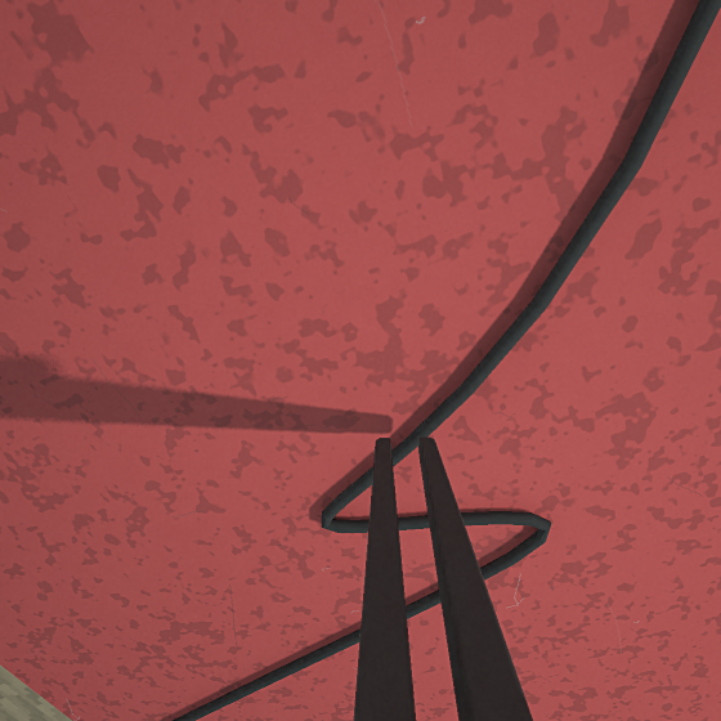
What is the projected distance from the fingertips to point <156, 130> along the approach direction? (Unit: millimeters) A rough figure will do. 9
how far sideways is point <156, 130> from the tool tip
(Unit: millimeters) A rough figure will do. left: 54
Quick sanity check: is point <519, 675> closer than 200mm to the end effector tips? Yes.
Should you shift left or right to be lined up with point <25, 359>? left
vertical offset, wrist-cam image, gripper line to point <156, 130>
(Unit: millimeters) A rough figure will do. up: 74
Tell me the distance from the viewpoint to point <25, 359>. (Unit: millimeters) A rough figure will do. 135
